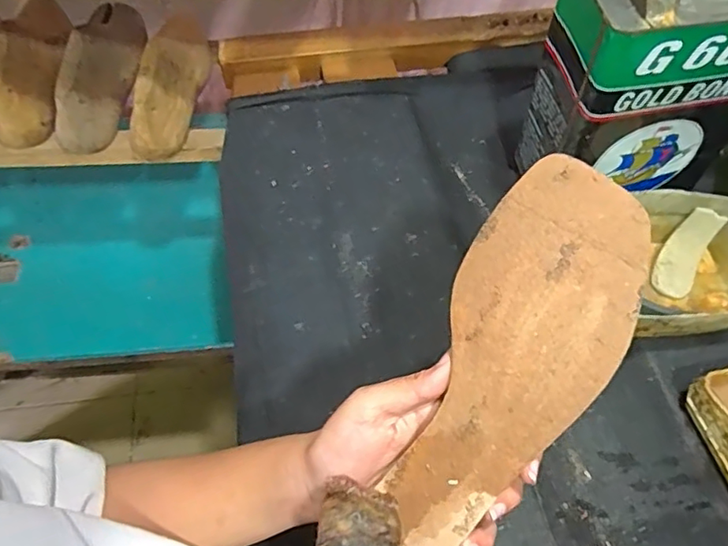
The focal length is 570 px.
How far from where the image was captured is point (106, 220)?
0.898 m

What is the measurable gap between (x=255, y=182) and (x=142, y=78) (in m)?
0.155

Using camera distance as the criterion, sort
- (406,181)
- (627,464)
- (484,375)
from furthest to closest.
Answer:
(406,181), (627,464), (484,375)

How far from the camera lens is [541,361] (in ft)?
0.867

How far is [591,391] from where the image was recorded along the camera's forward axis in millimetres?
258

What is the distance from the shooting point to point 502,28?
0.723 meters

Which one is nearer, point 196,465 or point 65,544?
point 65,544

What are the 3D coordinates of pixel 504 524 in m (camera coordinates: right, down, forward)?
(0.107, 0.191, 0.430)

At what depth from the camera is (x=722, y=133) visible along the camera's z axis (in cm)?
49.9

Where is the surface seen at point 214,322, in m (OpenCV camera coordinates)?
(-0.206, 0.069, 0.809)

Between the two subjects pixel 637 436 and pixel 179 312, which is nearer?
pixel 637 436

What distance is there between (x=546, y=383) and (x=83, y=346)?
0.696 meters

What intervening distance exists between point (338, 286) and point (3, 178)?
0.665 m

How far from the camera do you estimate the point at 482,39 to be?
0.719m

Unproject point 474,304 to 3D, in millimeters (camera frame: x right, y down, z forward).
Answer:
(54, 15, 274)

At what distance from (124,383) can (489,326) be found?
46.76 inches

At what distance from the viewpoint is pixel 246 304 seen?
526mm

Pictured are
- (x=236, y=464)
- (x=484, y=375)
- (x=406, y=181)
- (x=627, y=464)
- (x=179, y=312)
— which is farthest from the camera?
(x=179, y=312)

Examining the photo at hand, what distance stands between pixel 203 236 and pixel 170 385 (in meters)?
0.535

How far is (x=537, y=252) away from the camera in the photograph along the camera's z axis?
0.882ft

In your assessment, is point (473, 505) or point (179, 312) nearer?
point (473, 505)

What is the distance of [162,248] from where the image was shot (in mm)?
878

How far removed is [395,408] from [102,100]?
1.701ft
